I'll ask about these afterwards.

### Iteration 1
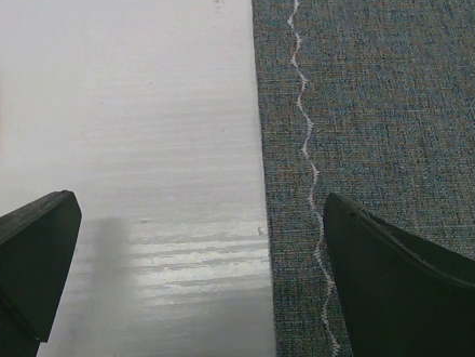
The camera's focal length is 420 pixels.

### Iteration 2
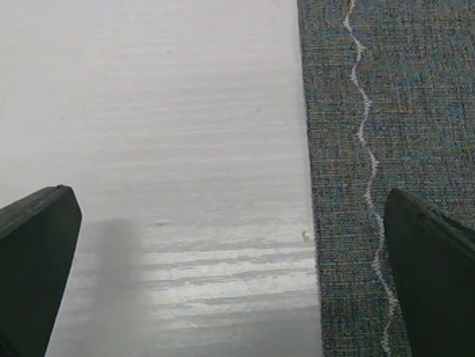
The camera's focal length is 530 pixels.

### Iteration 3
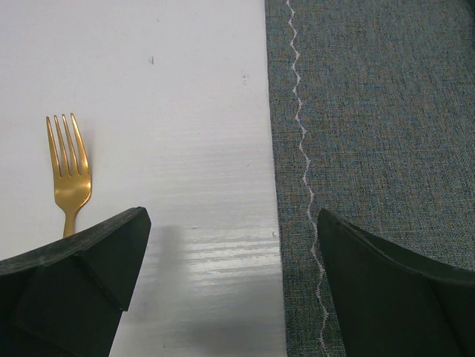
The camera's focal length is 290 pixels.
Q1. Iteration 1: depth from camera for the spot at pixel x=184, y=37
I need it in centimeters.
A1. 21.3


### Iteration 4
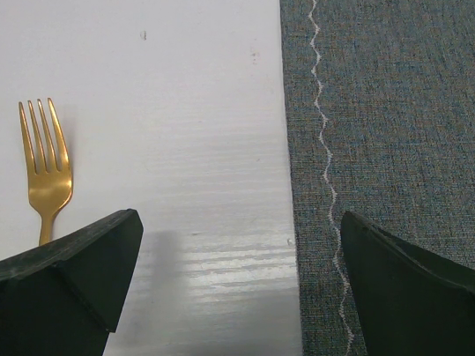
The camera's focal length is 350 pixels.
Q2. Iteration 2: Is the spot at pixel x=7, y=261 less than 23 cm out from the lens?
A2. Yes.

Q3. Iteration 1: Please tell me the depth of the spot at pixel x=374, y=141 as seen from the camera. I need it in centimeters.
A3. 19.7

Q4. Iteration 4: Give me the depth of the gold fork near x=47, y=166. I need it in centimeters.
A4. 19.4

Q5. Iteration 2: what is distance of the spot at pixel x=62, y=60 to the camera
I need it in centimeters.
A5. 20.9

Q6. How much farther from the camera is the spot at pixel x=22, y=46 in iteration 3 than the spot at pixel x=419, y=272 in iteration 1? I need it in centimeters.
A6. 16.0

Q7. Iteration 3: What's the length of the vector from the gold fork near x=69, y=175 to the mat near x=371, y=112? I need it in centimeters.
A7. 21.7

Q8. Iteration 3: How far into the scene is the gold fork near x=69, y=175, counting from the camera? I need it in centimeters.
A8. 19.7

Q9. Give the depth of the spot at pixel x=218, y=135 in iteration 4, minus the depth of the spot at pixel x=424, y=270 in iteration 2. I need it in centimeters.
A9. 8.1

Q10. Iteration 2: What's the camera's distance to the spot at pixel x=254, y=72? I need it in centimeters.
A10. 20.3

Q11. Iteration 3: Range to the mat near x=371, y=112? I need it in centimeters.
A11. 20.8

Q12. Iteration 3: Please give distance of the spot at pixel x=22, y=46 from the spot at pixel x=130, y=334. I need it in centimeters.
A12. 24.9

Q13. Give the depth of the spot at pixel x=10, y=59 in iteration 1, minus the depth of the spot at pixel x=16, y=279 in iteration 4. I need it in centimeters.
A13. 13.2

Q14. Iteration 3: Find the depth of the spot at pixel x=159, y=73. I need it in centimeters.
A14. 22.9

